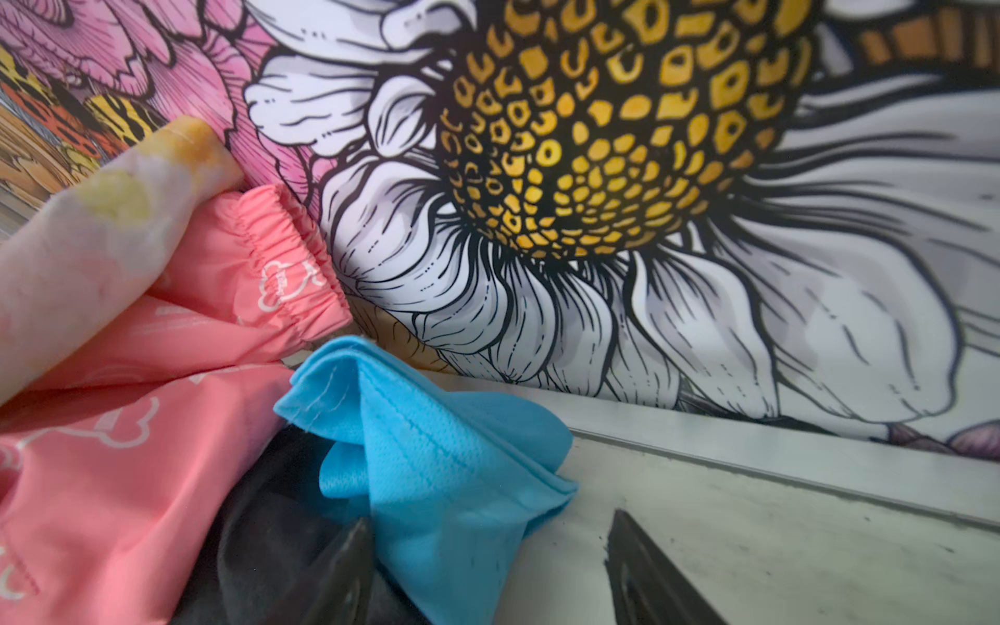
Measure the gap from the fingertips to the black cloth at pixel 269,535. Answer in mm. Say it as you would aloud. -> Ninety millimetres.
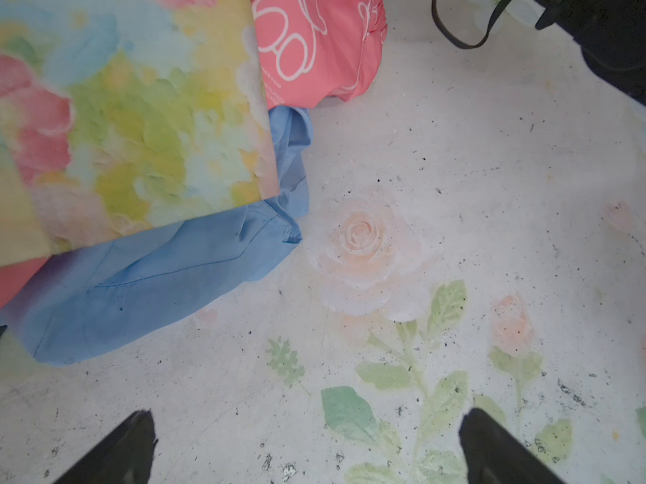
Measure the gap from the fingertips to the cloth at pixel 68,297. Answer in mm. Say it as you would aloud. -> One hundred twenty-nine millimetres.
